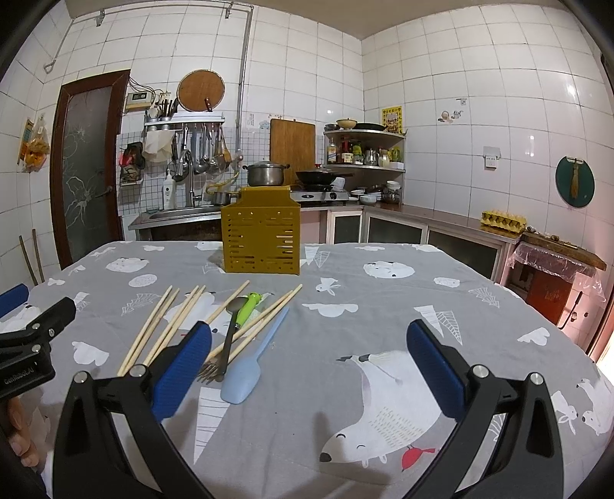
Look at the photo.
The 3D distance between the spot at pixel (x=187, y=426) and the spot at pixel (x=496, y=208) comes to 192 cm.
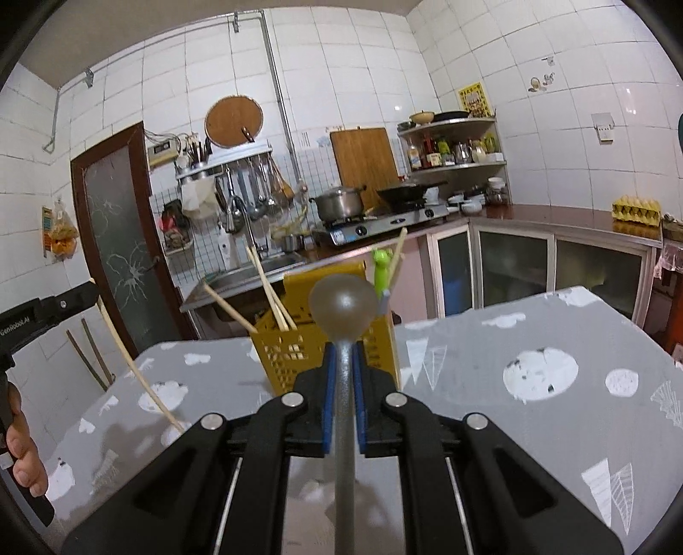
The 3D distance between the spot at pixel (x=539, y=367) and the spot at pixel (x=436, y=341) comes to 17 cm.
